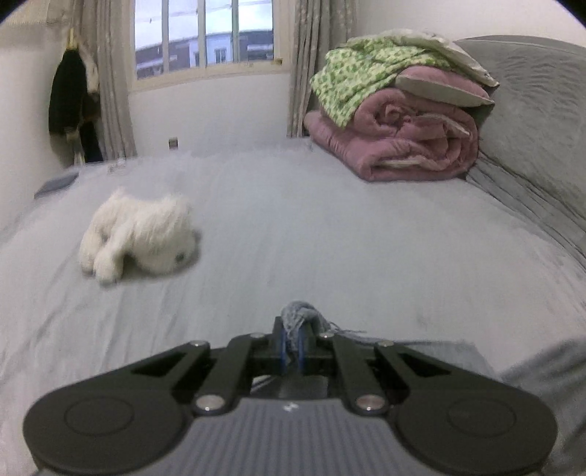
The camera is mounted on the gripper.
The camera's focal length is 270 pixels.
The estimated depth of the spot at pixel (457, 247) from the camera is 0.503m.
Comparing how far the spot at pixel (303, 62) and the spot at pixel (393, 74) are from the camera, the farther is the spot at pixel (303, 62).
The segment joining the spot at pixel (406, 374) and the spot at pixel (303, 62) has a length of 2.237m.
The spot at pixel (152, 41) is at a depth of 1.557m.
The z-distance from the camera to the spot at pixel (273, 41) is 1.789m.
The depth at the spot at pixel (406, 374) is 0.071m.
Seen from the camera, the spot at pixel (214, 201) lies at a depth of 0.685m.
The direct distance between the spot at pixel (393, 74) and the spot at pixel (152, 41) works out to 2.155m.
